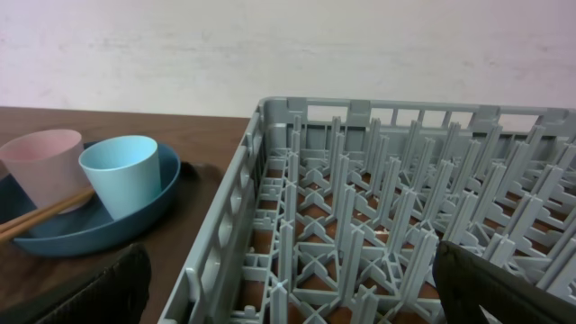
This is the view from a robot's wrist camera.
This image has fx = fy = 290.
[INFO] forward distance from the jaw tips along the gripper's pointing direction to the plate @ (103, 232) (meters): 0.15
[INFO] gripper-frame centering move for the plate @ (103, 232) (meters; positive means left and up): [+0.18, -0.11]
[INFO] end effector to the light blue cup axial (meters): 0.18
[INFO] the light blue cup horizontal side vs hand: left
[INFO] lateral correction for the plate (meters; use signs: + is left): +0.18
